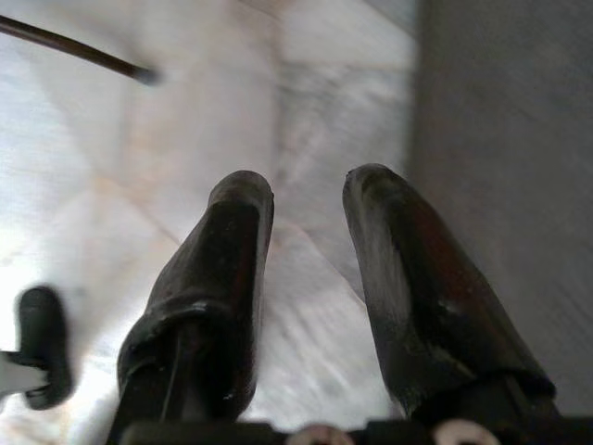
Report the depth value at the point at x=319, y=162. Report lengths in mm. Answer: 677
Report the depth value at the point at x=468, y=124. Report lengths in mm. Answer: 343
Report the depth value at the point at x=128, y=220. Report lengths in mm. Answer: 650
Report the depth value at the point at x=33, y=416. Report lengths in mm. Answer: 642
